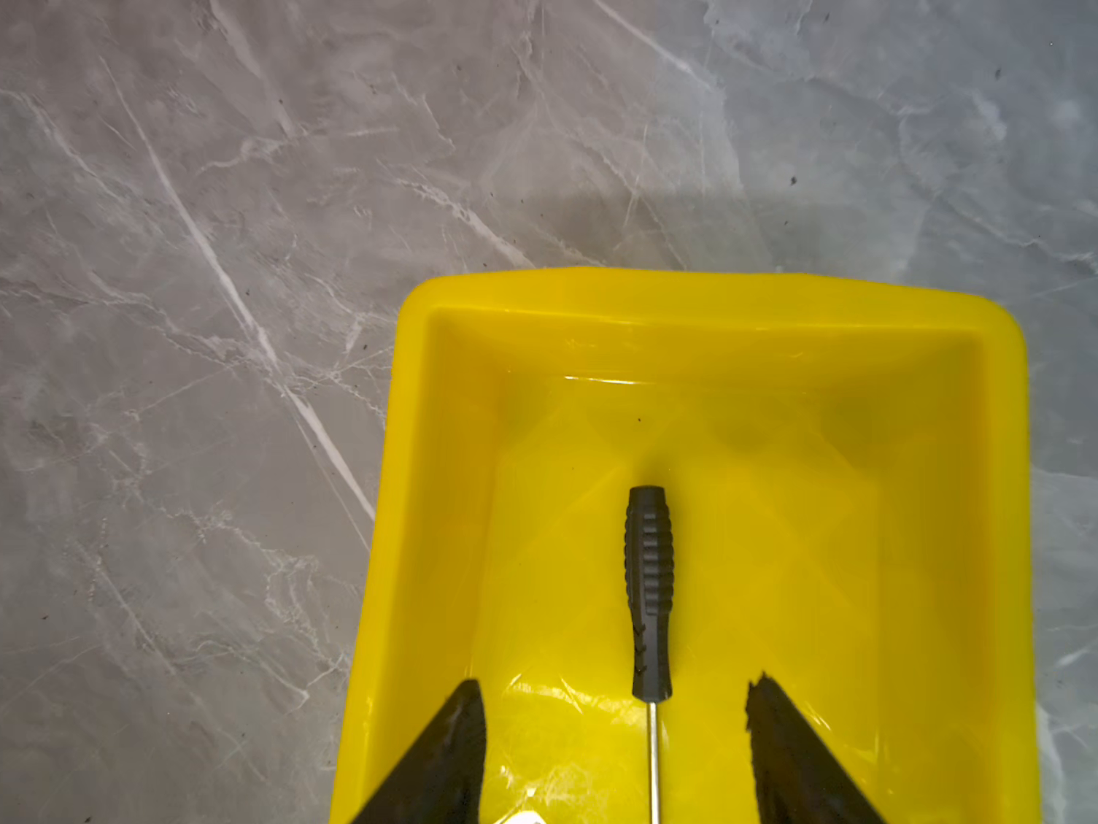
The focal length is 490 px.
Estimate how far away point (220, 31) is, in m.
0.280
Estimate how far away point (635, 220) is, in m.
0.229
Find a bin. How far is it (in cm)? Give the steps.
Pixel: (691, 293)
Edges: (368, 572), (1031, 572)
Size in pixels = 1031 - 368 = 663 px
Physical size ~ 18.2 cm
Depth = focal length * physical size / size in pixels = 490 * 18.2 / 663 = 13.5 cm
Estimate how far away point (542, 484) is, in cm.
21.2
